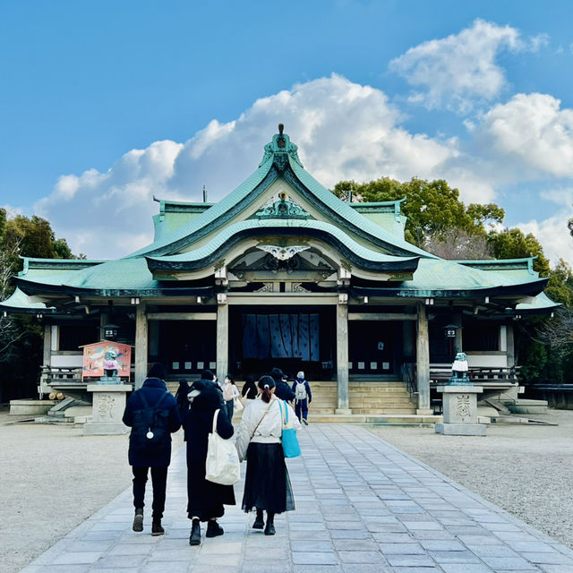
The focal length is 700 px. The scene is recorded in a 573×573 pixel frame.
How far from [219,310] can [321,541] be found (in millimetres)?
15899

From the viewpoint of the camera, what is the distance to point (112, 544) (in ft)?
21.0

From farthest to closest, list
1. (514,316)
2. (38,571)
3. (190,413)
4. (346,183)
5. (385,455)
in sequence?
1. (346,183)
2. (514,316)
3. (385,455)
4. (190,413)
5. (38,571)

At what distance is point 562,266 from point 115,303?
32798mm

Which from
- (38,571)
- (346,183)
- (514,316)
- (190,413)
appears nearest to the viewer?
(38,571)

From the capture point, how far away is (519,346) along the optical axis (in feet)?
105

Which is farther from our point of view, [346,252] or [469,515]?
[346,252]

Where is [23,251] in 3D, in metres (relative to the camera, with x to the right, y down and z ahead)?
(-13.72, -1.85, 36.34)

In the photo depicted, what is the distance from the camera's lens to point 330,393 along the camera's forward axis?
23594mm

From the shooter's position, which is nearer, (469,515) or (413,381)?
(469,515)

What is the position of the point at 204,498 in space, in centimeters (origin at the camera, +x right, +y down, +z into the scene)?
(-76, 196, 644)

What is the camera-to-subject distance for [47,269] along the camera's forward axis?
2847 cm

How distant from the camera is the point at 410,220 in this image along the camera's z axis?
50375 millimetres

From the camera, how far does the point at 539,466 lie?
12.2 m

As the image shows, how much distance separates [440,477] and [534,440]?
285 inches

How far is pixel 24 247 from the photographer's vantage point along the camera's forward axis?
36.6m

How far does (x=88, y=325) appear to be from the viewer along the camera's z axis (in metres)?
27.6

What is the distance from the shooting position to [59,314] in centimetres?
2688

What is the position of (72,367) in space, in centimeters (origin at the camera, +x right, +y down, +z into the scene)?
(-779, 294, 2528)

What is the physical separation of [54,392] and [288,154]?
12935 millimetres

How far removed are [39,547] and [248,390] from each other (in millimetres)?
8705

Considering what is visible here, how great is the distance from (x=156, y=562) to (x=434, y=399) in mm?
18978

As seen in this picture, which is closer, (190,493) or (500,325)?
(190,493)
